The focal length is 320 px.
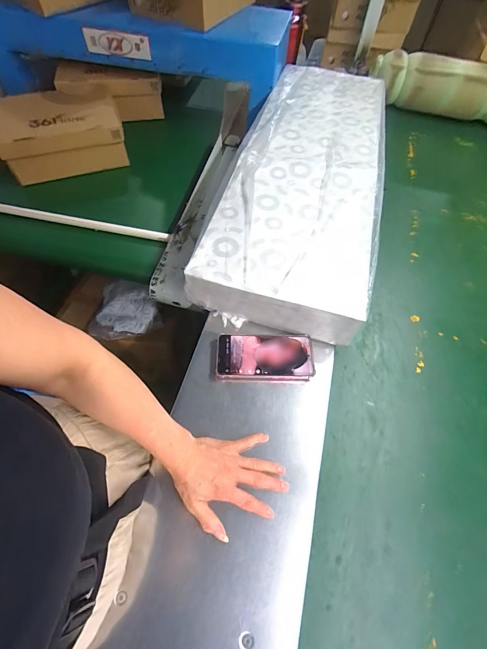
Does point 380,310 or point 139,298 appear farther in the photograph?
point 139,298

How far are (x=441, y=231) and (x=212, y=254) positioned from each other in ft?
1.965

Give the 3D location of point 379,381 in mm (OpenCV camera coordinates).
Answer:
(242, 102, 561)

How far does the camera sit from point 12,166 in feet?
2.685

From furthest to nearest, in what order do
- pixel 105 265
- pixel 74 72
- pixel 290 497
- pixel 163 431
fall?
pixel 74 72 → pixel 105 265 → pixel 290 497 → pixel 163 431

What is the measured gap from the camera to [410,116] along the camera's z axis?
104.0cm

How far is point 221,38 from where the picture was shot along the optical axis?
82.1 cm

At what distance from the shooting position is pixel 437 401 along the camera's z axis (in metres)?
0.553

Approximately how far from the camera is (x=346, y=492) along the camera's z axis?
468mm

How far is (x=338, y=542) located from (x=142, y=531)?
0.885 feet

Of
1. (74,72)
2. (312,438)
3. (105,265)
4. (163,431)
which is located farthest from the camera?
(74,72)

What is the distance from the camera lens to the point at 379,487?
471 millimetres

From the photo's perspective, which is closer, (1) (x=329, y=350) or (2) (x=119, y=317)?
(1) (x=329, y=350)

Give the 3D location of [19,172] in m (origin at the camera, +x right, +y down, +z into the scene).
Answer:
(-0.599, -0.406, 0.842)

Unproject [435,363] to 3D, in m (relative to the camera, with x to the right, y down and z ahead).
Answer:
(0.360, 0.073, 0.590)

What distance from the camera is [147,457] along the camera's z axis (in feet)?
1.466

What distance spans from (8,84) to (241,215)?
114.3 centimetres

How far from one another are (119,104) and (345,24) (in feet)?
2.570

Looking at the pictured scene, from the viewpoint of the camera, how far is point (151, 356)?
101.9 centimetres

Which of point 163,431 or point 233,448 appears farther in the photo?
point 233,448

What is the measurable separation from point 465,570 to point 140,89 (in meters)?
1.335

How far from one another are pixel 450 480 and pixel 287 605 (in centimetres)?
30.2

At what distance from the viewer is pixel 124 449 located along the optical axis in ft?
1.273
